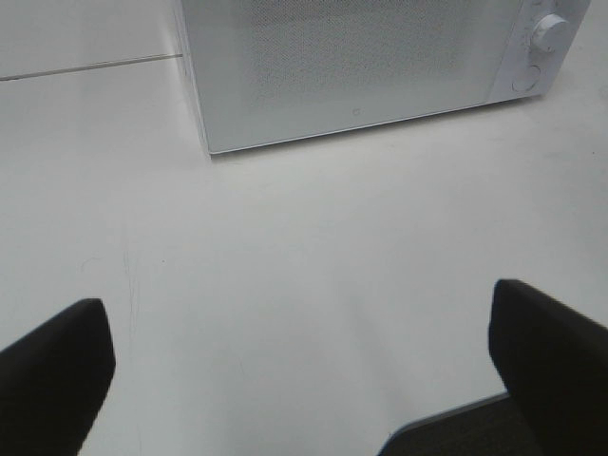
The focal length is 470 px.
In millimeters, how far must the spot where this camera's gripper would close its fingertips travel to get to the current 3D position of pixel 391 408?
265

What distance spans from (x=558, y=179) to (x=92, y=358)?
0.52m

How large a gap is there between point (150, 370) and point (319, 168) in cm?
26.7

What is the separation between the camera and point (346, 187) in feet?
1.64

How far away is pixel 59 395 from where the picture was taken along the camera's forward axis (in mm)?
97

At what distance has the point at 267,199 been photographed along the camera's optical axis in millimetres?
487

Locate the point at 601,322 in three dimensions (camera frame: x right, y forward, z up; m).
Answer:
(0.253, 0.400, -0.097)

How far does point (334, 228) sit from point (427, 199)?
10.7 cm

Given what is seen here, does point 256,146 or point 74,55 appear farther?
point 74,55

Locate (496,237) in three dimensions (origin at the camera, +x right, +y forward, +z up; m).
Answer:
(0.189, 0.459, -0.029)

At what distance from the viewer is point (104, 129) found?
1.832 feet

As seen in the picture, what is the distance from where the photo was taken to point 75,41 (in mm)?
692

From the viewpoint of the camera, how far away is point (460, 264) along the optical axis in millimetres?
436

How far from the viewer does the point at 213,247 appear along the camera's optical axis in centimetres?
44.4

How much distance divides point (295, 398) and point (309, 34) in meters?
0.31

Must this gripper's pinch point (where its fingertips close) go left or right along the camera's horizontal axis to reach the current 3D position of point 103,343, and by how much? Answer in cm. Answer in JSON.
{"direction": "left", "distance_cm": 4.9}

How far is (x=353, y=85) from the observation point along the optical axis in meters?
0.50

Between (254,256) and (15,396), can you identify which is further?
(254,256)

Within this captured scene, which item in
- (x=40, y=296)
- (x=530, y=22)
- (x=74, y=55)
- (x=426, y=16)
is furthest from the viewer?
(x=74, y=55)

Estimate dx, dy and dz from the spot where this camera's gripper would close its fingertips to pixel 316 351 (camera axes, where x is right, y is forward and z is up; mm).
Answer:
(12, 257, -84)

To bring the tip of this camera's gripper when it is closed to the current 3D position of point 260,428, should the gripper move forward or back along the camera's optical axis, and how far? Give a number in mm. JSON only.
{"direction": "forward", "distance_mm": 216}

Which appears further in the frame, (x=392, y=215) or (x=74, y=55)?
(x=74, y=55)

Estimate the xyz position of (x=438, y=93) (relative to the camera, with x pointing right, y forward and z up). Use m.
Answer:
(0.158, 0.546, 0.132)

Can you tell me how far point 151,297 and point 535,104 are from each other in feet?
1.69

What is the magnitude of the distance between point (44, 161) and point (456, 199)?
0.45 meters

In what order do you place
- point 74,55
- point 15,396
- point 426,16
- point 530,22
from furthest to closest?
point 74,55 > point 530,22 > point 426,16 > point 15,396

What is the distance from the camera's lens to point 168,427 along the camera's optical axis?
0.34 meters
